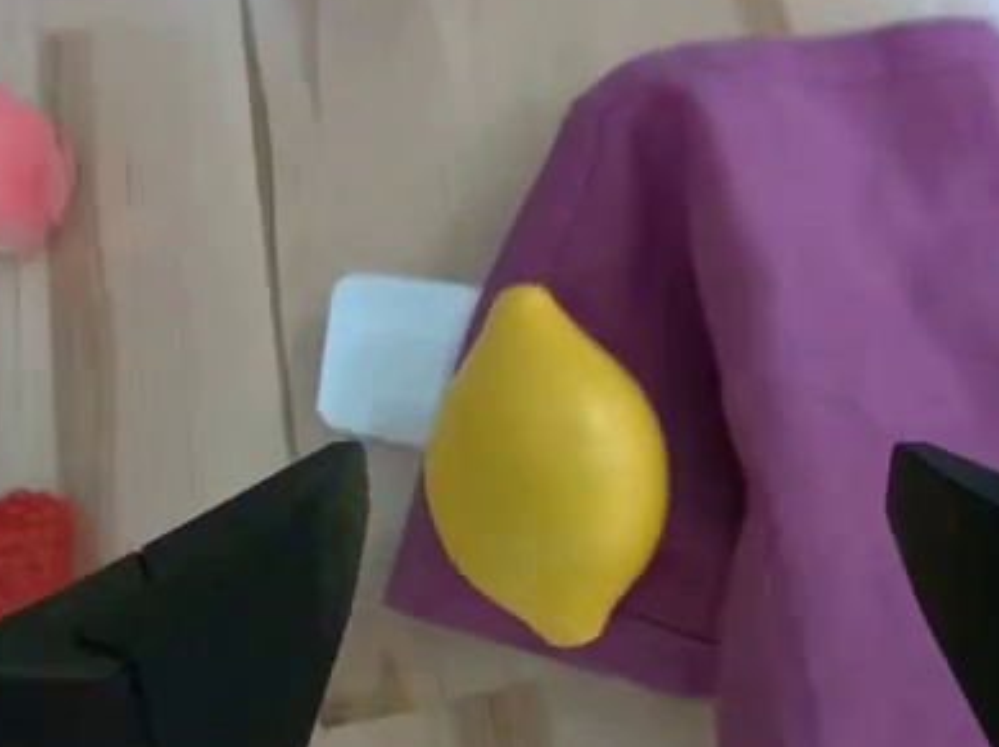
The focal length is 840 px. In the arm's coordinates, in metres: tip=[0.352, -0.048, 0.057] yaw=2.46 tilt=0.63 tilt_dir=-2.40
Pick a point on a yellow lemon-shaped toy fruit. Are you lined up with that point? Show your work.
Yellow lemon-shaped toy fruit: pixel (545, 465)
Going straight down, the gripper lands at: (622, 495)
Offset right in the picture ≈ -0.013 m
Offset up in the picture ≈ 0.005 m
Picture right, in the arm's axes = (cos(yaw), sin(yaw)) = (cos(2.46), sin(2.46)) = (-0.777, 0.630)
Picture up, in the arm's axes = (-sin(yaw), cos(yaw)) = (-0.630, -0.777)
Move = offset right × picture right + offset up × picture up = -0.013 × (-0.777, 0.630) + 0.005 × (-0.630, -0.777) = (0.007, -0.012) m
Target = tip + move = (0.352, -0.048) + (0.007, -0.012) = (0.359, -0.060) m
Length of the move = √(0.007² + (-0.012)²) = 0.014 m
Lined up (within 0.02 m)? 0.014 < 0.02, so yes
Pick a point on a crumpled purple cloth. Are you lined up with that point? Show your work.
Crumpled purple cloth: pixel (964, 317)
Going straight down, the gripper lands at: (622, 495)
Offset right in the picture ≈ 0.080 m
Offset up in the picture ≈ 0.042 m
Picture right, in the arm's axes = (cos(yaw), sin(yaw)) = (cos(2.46), sin(2.46)) = (-0.777, 0.630)
Picture up, in the arm's axes = (-sin(yaw), cos(yaw)) = (-0.630, -0.777)
Move = offset right × picture right + offset up × picture up = 0.080 × (-0.777, 0.630) + 0.042 × (-0.630, -0.777) = (-0.089, 0.018) m
Target = tip + move = (0.352, -0.048) + (-0.089, 0.018) = (0.263, -0.030) m
Length of the move = √((-0.089)² + 0.018²) = 0.091 m
Lined up (within 0.02 m)? 0.091 ≥ 0.02, so no
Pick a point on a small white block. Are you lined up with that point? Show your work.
Small white block: pixel (389, 352)
Going straight down, the gripper lands at: (622, 495)
Offset right in the picture ≈ -0.043 m
Offset up in the picture ≈ 0.031 m
Picture right, in the arm's axes = (cos(yaw), sin(yaw)) = (cos(2.46), sin(2.46)) = (-0.777, 0.630)
Picture up, in the arm's axes = (-sin(yaw), cos(yaw)) = (-0.630, -0.777)
Move = offset right × picture right + offset up × picture up = -0.043 × (-0.777, 0.630) + 0.031 × (-0.630, -0.777) = (0.014, -0.051) m
Target = tip + move = (0.352, -0.048) + (0.014, -0.051) = (0.366, -0.099) m
Length of the move = √(0.014² + (-0.051)²) = 0.053 m
Lined up (within 0.02 m)? 0.053 ≥ 0.02, so no
